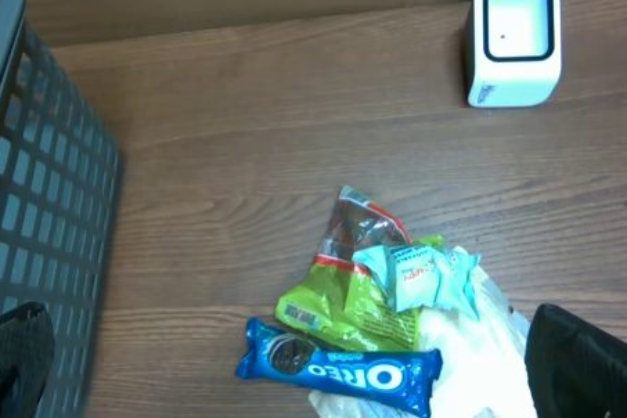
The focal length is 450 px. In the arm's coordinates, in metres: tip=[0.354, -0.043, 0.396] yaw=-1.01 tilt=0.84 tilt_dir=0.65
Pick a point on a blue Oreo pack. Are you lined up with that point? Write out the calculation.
Blue Oreo pack: at (339, 370)
Going straight down, the gripper lands at: (320, 346)
Gap right in the picture ~ 0.016 m
Gap up in the picture ~ -0.020 m
Picture right, in the arm's axes = (cos(yaw), sin(yaw)) = (cos(-1.01), sin(-1.01)) = (0.532, -0.847)
Picture up, in the arm's axes = (-sin(yaw), cos(yaw)) = (0.847, 0.532)
Move = gap right * picture right + gap up * picture up = 0.016 * (0.532, -0.847) + (-0.020) * (0.847, 0.532) = (-0.008, -0.024) m
Goal = tip + move = (0.354, -0.043) + (-0.008, -0.024) = (0.346, -0.067) m
Distance to move = sqrt((-0.008)**2 + (-0.024)**2) = 0.025 m
Lined up (within 0.02 m)? 0.025 >= 0.02, so no
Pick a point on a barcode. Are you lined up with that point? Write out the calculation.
Barcode: at (299, 316)
Going straight down, the gripper lands at: (320, 346)
Gap right in the picture ~ -0.022 m
Gap up in the picture ~ 0.029 m
Picture right, in the arm's axes = (cos(yaw), sin(yaw)) = (cos(-1.01), sin(-1.01)) = (0.532, -0.847)
Picture up, in the arm's axes = (-sin(yaw), cos(yaw)) = (0.847, 0.532)
Move = gap right * picture right + gap up * picture up = -0.022 * (0.532, -0.847) + 0.029 * (0.847, 0.532) = (0.013, 0.034) m
Goal = tip + move = (0.354, -0.043) + (0.013, 0.034) = (0.367, -0.009) m
Distance to move = sqrt(0.013**2 + 0.034**2) = 0.036 m
Lined up (within 0.02 m)? 0.036 >= 0.02, so no
